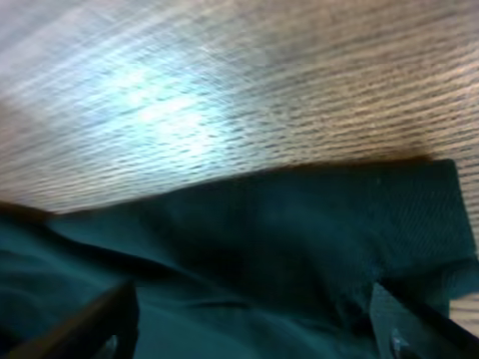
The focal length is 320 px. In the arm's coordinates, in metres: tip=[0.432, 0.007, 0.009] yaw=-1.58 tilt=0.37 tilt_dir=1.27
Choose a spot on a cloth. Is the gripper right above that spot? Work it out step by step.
Cloth: pixel (255, 253)
Going straight down, the gripper lands at: (278, 268)
Gap right in the image ≈ -0.008 m
Gap up in the image ≈ 0.004 m
Image right, in the arm's axes = (cos(yaw), sin(yaw)) = (cos(-1.58), sin(-1.58)) = (-0.009, -1.000)
Image up, in the arm's axes = (-sin(yaw), cos(yaw)) = (1.000, -0.009)
Move = gap right · image right + gap up · image up = -0.008 · (-0.009, -1.000) + 0.004 · (1.000, -0.009) = (0.004, 0.008) m
New position = tip + move = (0.432, 0.007) + (0.004, 0.008) = (0.436, 0.015) m
Distance to move = √(0.004² + 0.008²) = 0.009 m
Lined up (within 0.02 m)? 0.009 < 0.02, so yes
